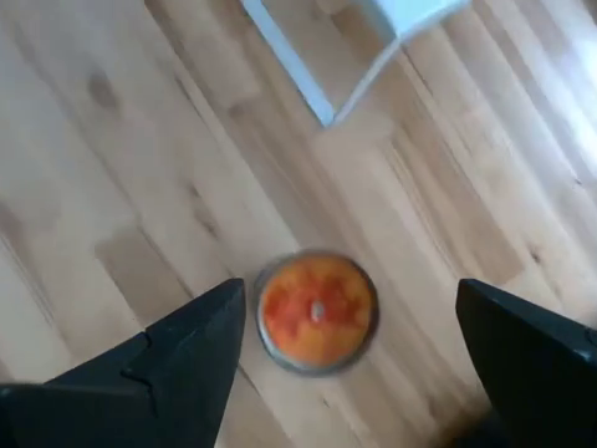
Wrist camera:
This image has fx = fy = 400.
<question>How far do you reckon the spot at (489,194) is from the spot at (51,300), in centimeters? A rough figure will do.</question>
<answer>37</answer>
<question>How far do you reckon the counter at (64,198) is from the spot at (562,168), in centimeters? A rough figure will do.</question>
<answer>44</answer>
<question>How far do you reckon the spot at (261,330) is from the orange candle at (319,310), in centimeters? A rough figure will do.</question>
<answer>4</answer>
<question>How far do you reckon the spot at (263,97) is from the spot at (551,18), in centimeters? A rough figure will do.</question>
<answer>31</answer>
<question>Ranking the orange candle at (319,310) and the spot at (263,97) by distance from the camera, which comes out farther?</question>
<answer>spot at (263,97)</answer>
